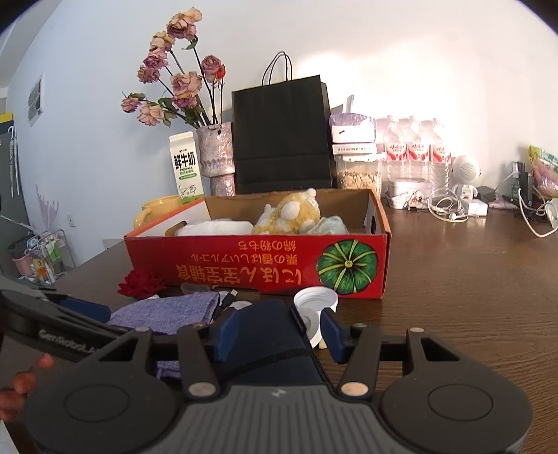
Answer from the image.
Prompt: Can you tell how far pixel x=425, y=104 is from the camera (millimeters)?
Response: 529 mm

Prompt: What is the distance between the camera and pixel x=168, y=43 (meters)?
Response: 0.474 m

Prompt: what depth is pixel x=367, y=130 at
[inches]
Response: 19.9 in

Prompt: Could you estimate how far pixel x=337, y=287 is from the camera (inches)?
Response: 9.9 in

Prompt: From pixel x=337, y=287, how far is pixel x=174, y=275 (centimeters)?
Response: 19.4 cm

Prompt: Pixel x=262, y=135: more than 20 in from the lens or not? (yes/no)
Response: yes

